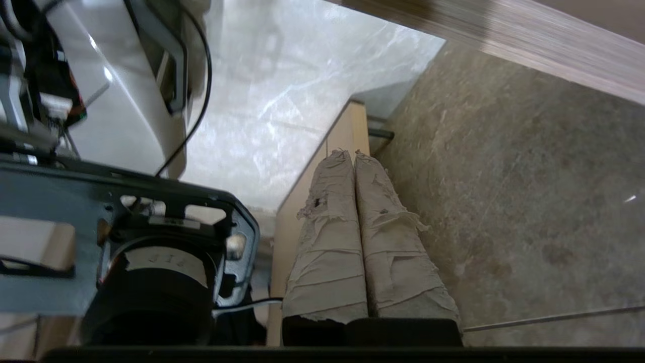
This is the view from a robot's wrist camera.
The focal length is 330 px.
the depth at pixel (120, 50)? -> 41.2 cm
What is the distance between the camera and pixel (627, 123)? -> 34.4 cm
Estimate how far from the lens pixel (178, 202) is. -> 29.2 cm
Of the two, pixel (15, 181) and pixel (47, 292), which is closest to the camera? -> pixel (15, 181)
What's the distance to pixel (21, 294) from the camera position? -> 31.9 cm
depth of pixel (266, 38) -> 68.5 cm
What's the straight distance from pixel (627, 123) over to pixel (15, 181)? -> 58.9 cm
